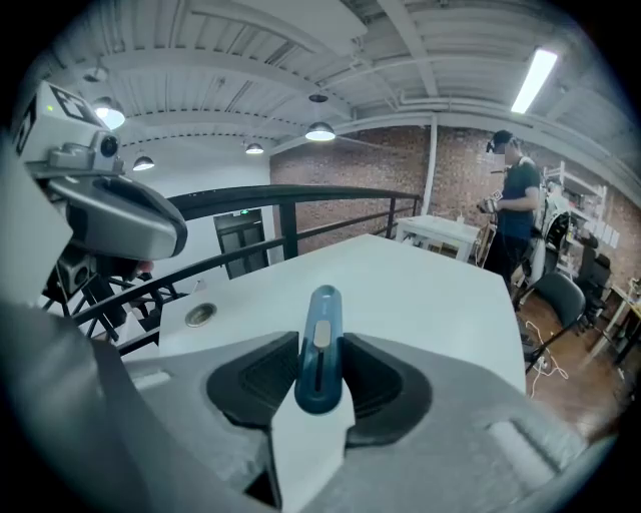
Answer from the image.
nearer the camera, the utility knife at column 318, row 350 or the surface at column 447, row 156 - The utility knife at column 318, row 350
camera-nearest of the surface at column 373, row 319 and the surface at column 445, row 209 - The surface at column 373, row 319
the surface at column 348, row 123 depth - 2.7 m
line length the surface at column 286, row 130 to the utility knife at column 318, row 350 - 5.0 m
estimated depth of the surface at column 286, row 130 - 3.5 m
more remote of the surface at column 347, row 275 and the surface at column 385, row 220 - The surface at column 385, row 220
